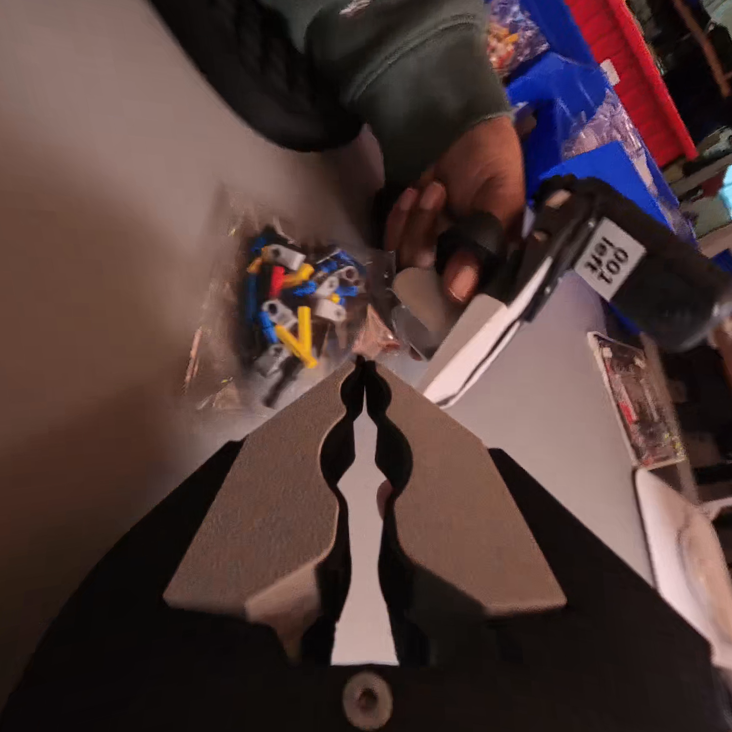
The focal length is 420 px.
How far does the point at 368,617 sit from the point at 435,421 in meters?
0.115

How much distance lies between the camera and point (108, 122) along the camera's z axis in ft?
0.609

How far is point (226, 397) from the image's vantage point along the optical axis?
0.555 ft

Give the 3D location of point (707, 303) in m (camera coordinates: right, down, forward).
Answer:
(0.168, -0.029, 0.211)

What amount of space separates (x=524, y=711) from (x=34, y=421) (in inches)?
5.68

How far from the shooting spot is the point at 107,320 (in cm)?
15.2

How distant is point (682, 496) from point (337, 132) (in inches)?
21.21

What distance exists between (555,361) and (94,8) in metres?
0.390

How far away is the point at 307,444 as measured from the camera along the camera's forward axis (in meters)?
0.094

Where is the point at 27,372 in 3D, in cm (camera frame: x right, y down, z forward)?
(-10.3, 0.3, 13.0)

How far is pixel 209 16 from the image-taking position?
0.743 ft

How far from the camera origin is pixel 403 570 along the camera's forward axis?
2.67 inches

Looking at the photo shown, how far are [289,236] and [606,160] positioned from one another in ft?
1.265

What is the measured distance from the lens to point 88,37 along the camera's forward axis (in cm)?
19.6

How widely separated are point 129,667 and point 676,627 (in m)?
0.076

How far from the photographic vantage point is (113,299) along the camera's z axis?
6.18 inches

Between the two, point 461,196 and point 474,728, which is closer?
point 474,728

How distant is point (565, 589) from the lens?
0.205ft

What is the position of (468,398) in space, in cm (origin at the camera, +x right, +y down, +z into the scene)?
(6.8, 2.4, 28.1)
